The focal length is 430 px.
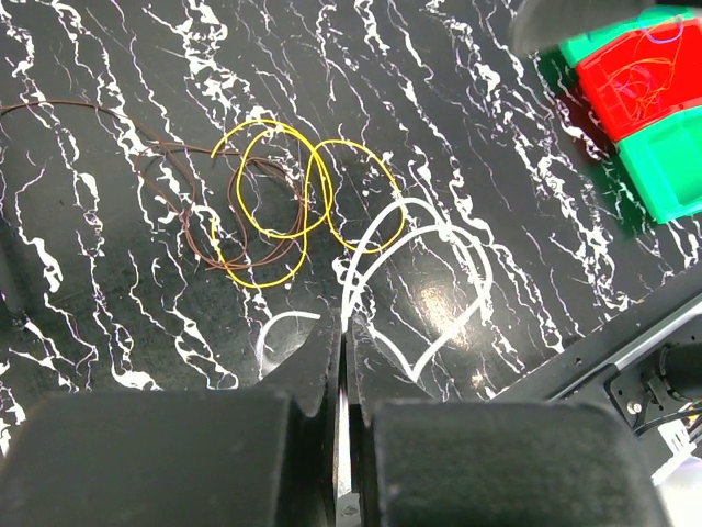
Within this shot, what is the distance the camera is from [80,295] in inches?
14.72

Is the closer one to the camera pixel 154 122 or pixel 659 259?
pixel 154 122

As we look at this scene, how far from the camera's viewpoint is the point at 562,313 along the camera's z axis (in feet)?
1.629

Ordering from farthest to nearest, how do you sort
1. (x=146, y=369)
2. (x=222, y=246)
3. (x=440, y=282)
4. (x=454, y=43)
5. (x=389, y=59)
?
1. (x=454, y=43)
2. (x=389, y=59)
3. (x=440, y=282)
4. (x=222, y=246)
5. (x=146, y=369)

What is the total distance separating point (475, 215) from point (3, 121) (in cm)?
48.9

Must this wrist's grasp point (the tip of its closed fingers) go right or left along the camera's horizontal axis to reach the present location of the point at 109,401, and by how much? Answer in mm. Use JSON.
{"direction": "left", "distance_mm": 17}

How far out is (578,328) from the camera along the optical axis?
497 mm

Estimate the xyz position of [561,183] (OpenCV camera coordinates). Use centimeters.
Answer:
(26.9, -10.8, 54.8)

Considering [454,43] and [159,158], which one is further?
[454,43]

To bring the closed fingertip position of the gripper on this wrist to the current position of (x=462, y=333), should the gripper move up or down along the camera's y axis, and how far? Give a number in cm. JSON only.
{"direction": "down", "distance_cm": 5.1}

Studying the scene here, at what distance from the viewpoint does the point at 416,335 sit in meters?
0.443

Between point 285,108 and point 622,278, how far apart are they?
18.13 inches

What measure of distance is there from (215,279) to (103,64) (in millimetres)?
256

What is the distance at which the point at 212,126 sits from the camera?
1.470 feet

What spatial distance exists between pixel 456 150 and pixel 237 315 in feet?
1.058

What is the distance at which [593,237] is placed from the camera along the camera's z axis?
539mm

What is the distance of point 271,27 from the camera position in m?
0.500

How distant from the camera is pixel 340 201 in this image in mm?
462

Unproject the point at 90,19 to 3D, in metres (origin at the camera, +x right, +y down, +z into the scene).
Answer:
(-0.276, -0.262, 0.446)

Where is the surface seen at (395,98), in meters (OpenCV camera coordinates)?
(0.052, -0.205, 0.517)

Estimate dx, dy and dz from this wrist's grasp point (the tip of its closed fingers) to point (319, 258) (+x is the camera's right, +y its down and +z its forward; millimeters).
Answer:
(-32, -28, 290)

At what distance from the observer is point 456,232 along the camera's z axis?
1.603 feet

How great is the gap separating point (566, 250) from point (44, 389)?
0.559 meters

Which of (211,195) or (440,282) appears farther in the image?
(440,282)

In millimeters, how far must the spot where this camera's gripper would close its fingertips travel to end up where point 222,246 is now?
299

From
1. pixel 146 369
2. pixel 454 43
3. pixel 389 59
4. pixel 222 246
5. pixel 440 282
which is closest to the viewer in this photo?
pixel 146 369

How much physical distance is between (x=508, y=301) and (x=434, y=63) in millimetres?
317
